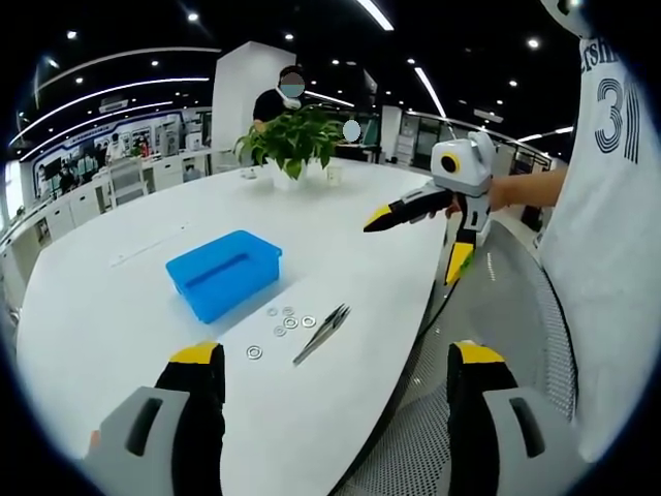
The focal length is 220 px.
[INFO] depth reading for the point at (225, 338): 241mm
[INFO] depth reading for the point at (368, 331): 277mm
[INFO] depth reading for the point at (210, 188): 813mm
